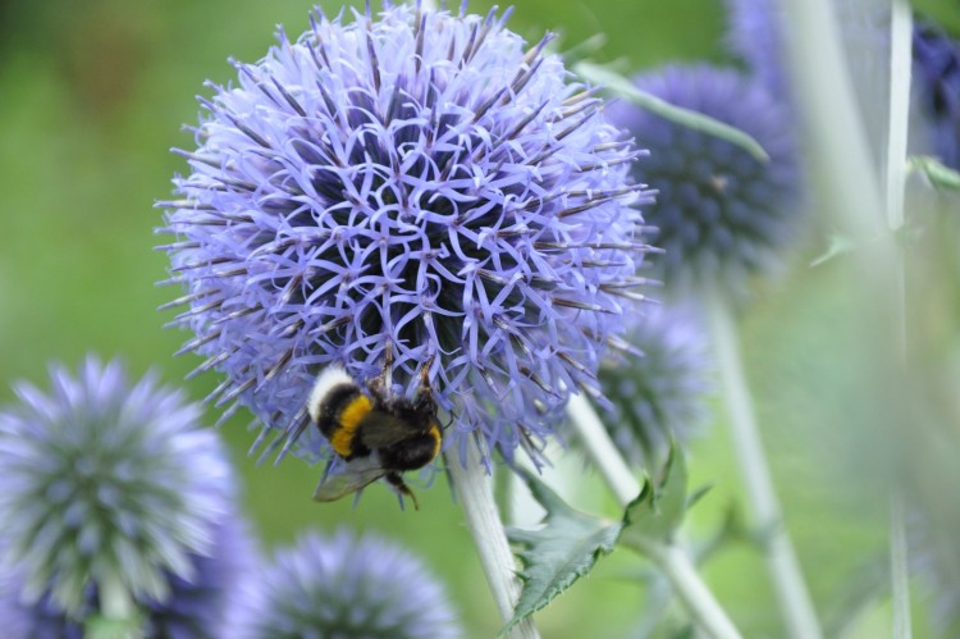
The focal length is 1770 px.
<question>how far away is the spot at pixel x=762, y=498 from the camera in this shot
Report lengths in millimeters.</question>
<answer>290 millimeters</answer>
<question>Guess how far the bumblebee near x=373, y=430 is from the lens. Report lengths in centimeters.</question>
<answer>21.3 centimeters</answer>
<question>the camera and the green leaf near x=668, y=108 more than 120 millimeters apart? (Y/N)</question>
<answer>Y</answer>
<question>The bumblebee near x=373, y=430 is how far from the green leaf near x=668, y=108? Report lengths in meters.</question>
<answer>0.053 meters</answer>
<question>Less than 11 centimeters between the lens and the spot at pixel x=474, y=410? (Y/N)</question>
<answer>N</answer>
